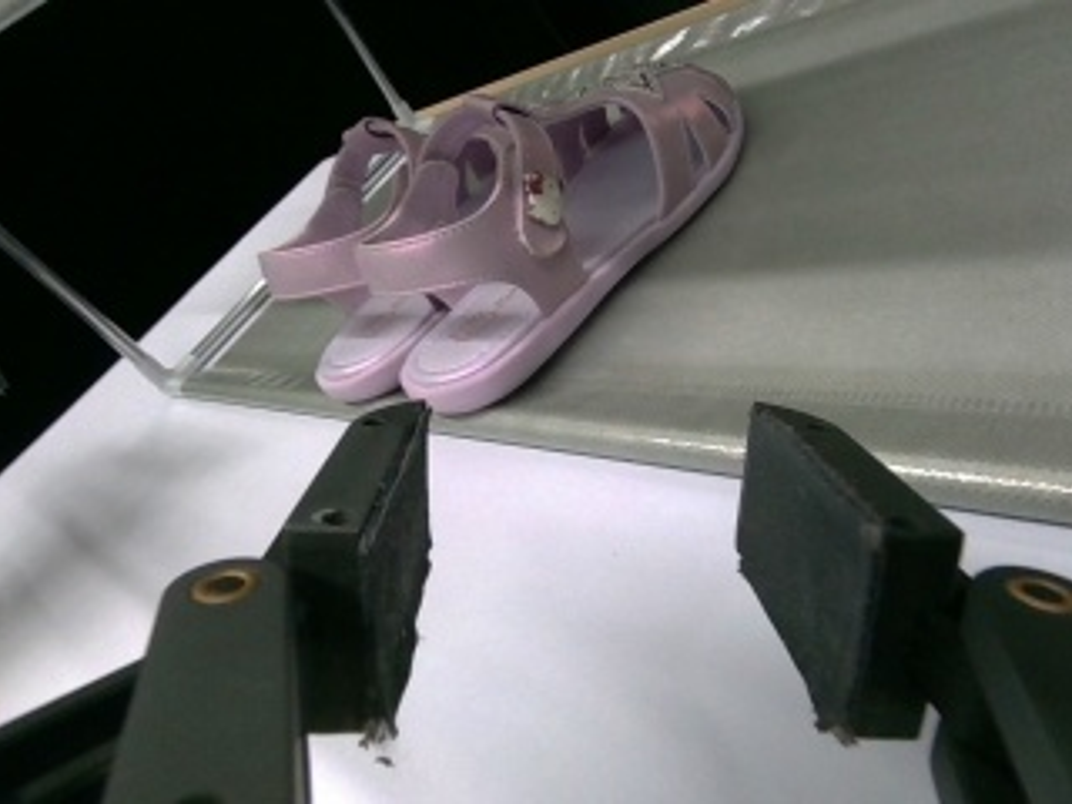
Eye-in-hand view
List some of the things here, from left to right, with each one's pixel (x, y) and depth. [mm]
1. pink sandal: [363, 360], 271 mm
2. pink sandal: [587, 185], 292 mm

